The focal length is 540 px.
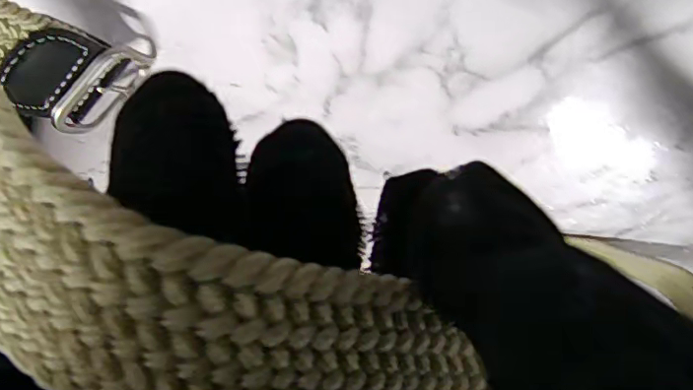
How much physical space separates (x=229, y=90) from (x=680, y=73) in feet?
0.62

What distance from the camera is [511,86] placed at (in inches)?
9.96

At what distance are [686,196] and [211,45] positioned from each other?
31.9 cm

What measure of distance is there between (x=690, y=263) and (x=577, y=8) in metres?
0.41

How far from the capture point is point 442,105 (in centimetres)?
26.6

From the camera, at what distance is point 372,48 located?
0.22 metres

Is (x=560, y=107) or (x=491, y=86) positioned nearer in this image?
(x=491, y=86)

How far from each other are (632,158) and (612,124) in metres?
0.05

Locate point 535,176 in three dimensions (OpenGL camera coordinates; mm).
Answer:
(110, 10, -343)

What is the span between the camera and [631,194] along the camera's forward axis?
0.37 metres

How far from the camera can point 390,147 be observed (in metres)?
0.30

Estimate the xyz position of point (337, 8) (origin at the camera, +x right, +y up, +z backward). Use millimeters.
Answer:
(-5, 67, -203)

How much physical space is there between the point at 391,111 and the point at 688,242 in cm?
32.6

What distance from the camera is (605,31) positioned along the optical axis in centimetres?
22.3

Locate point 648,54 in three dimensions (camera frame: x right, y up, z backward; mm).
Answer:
(116, 54, -237)

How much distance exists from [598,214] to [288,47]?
0.910ft

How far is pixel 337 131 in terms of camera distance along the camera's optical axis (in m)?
0.28

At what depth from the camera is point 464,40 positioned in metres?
0.22

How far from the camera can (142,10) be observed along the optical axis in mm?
195
